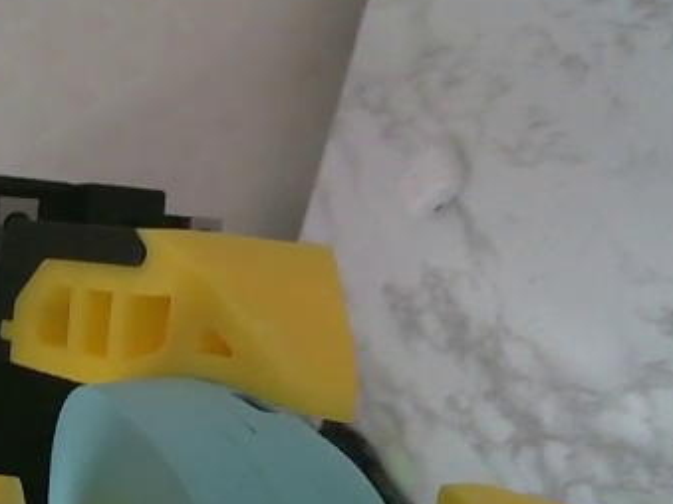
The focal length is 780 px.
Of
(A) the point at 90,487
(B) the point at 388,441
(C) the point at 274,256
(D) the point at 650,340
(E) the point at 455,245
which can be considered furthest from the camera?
(B) the point at 388,441

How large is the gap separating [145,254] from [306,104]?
2.280 feet

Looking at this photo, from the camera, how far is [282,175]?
0.814m

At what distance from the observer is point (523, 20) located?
52.8 cm

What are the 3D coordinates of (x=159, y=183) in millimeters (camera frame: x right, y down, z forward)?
(-175, -68, 755)

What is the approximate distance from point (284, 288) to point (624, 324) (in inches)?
14.23

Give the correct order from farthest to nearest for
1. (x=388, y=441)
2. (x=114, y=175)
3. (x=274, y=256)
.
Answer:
1. (x=114, y=175)
2. (x=388, y=441)
3. (x=274, y=256)

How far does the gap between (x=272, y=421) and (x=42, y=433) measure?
91 mm

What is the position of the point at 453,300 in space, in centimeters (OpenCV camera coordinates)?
(8.1, 3.3, 56.5)

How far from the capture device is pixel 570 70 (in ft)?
1.599

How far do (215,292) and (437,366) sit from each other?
0.479m

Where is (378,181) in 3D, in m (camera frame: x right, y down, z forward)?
(0.034, -0.060, 0.666)

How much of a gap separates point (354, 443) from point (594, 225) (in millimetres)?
283

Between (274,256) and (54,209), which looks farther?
(54,209)

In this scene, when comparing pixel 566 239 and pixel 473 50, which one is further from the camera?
pixel 473 50

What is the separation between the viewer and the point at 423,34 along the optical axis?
2.053ft

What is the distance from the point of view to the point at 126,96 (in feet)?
2.312

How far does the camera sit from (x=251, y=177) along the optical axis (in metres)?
0.799

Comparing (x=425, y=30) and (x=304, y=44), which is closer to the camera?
(x=425, y=30)

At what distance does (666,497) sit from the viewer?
41.0cm

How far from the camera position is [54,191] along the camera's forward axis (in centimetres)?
16.6

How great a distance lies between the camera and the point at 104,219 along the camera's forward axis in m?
0.167

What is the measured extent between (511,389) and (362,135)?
28.0 cm
